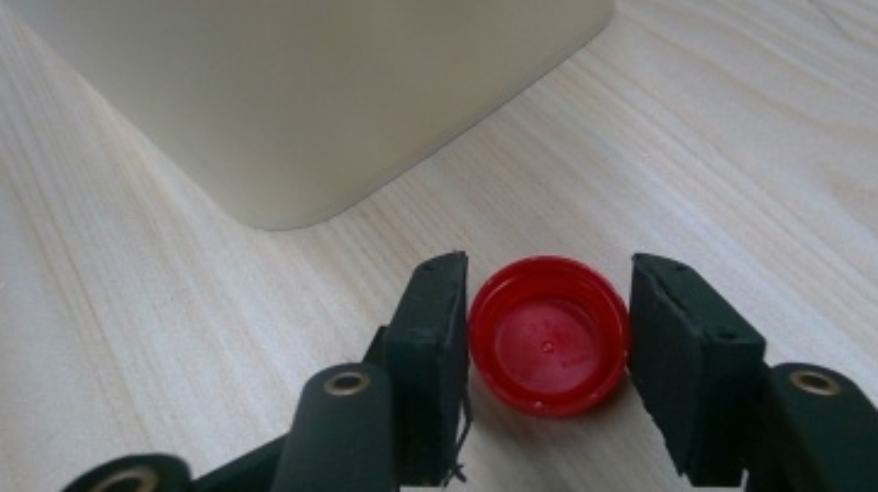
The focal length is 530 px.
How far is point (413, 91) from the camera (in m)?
0.122
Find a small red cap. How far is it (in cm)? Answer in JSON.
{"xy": [549, 325], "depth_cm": 9.5}
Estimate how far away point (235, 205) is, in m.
0.127
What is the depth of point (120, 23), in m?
0.081
